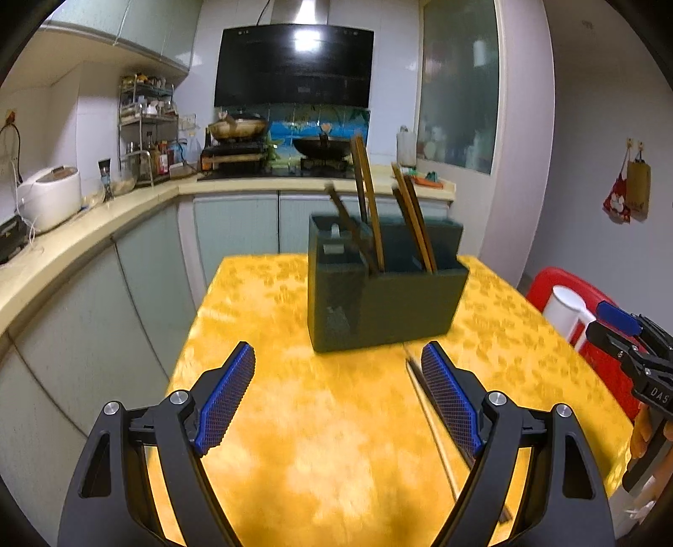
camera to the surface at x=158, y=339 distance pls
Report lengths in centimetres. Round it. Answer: I'd say 77 centimetres.
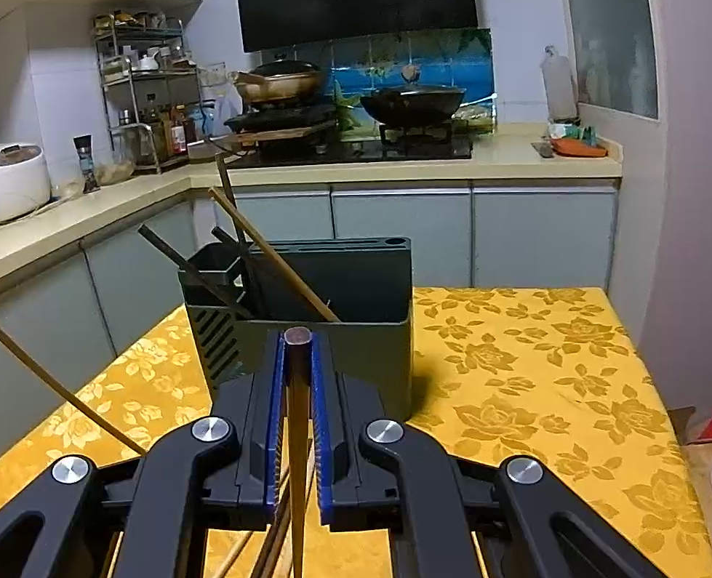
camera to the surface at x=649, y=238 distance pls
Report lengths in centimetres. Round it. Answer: I'd say 78 centimetres.
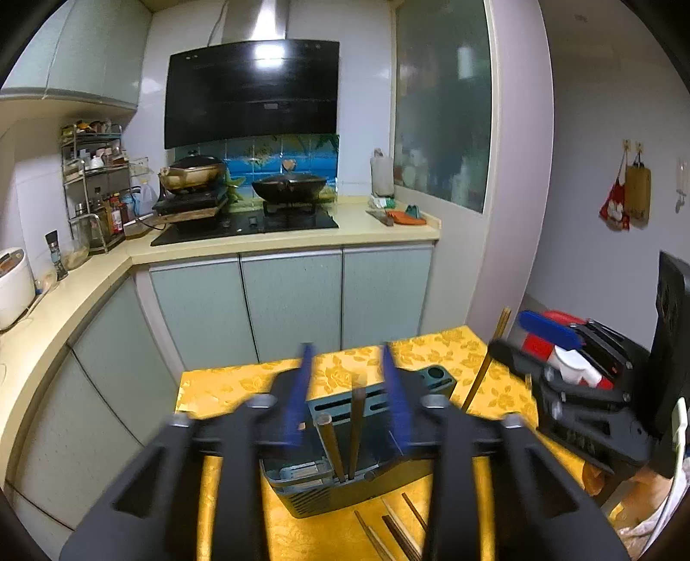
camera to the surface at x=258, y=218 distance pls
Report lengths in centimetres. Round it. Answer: I'd say 106 centimetres.
